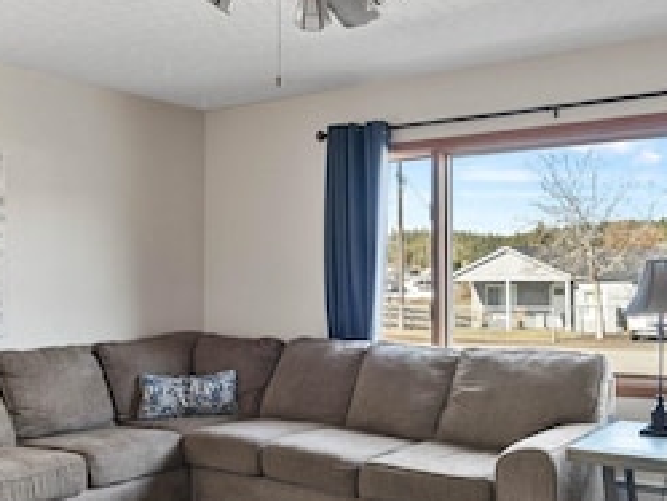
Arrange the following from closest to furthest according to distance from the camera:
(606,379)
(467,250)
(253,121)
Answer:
(606,379)
(467,250)
(253,121)

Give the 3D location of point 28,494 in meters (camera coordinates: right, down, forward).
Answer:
(-1.34, 1.10, 3.47)

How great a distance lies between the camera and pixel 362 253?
15.3 feet

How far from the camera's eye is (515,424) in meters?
3.52

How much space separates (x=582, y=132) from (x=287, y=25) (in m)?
1.65

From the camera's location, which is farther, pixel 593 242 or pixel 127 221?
pixel 127 221

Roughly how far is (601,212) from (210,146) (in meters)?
2.95

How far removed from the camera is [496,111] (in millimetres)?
4321

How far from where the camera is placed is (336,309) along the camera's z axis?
15.7 ft

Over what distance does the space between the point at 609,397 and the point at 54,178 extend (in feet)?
11.4

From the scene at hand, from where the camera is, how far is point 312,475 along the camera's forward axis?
3.55 meters

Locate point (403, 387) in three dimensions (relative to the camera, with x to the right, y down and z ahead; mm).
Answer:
(393, 746, 4039)

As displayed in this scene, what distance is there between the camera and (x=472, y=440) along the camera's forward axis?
11.9 feet

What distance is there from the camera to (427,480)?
124 inches

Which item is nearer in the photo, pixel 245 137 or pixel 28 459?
pixel 28 459

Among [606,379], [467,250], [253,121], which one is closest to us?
[606,379]

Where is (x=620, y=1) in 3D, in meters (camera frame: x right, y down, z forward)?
(1.28, -1.10, 3.31)

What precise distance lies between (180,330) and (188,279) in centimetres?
38

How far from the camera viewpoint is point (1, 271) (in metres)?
4.49

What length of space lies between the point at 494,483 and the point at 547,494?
0.25 metres

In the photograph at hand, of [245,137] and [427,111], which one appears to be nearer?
[427,111]

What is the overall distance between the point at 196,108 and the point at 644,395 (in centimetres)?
367

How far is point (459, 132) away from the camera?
4491 mm
